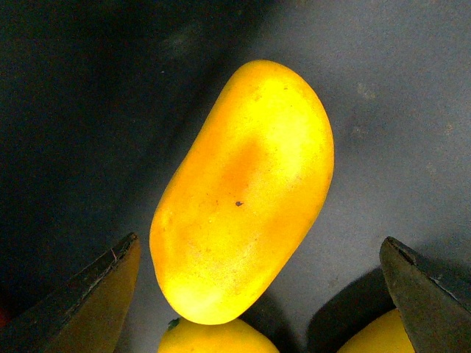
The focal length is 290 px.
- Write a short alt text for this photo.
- A smooth, oblong fruit lies on a dark surface between two gripper fingers, with more fruit partly in view below.
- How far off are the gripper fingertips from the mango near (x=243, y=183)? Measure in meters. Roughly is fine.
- 0.02 m
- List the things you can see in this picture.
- There is a whole yellow-orange fruit that looks like a mango, two more yellow rounded objects partly in view at the bottom, a bit of something red at the left edge, two dark gripper fingers and a dark surface.
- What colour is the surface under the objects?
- The surface is dark grey to black.
